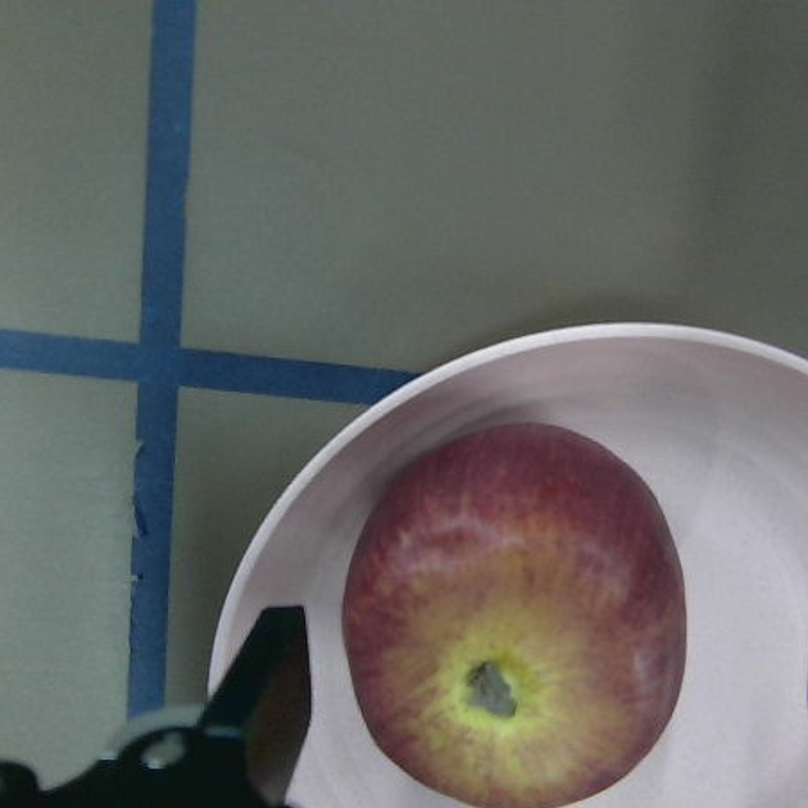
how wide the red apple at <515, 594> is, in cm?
6.6
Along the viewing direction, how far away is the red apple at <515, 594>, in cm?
15.1
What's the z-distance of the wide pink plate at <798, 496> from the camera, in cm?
21.4
